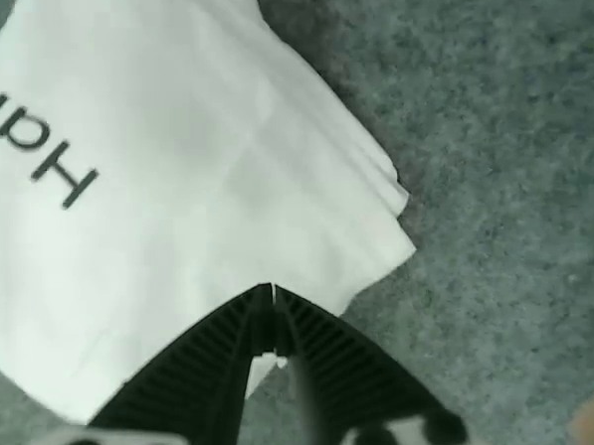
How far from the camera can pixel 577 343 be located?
179mm

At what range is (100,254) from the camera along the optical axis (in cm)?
17.3

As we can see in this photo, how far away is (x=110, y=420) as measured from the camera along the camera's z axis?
0.082m

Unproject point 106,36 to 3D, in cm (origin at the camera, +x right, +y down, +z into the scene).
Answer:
(-6.3, -6.2, 15.1)

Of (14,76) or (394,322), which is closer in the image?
(14,76)

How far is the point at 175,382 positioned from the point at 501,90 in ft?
0.467

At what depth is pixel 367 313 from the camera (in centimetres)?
18.5

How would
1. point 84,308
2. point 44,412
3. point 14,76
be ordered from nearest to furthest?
point 14,76 → point 84,308 → point 44,412

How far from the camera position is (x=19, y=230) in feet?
0.564

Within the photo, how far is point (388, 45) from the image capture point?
0.158m

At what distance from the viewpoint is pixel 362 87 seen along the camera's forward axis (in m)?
0.162

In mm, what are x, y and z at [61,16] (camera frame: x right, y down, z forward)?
(-78, -69, 150)

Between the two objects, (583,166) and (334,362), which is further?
(583,166)

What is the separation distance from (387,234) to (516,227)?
0.163 ft

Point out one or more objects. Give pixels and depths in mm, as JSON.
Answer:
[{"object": "white shirt", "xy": [183, 159], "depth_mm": 161}, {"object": "desk", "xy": [500, 130], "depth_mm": 162}]

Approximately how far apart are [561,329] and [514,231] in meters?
0.045

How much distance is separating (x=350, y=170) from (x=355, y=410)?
96mm

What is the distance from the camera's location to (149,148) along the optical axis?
0.527 ft
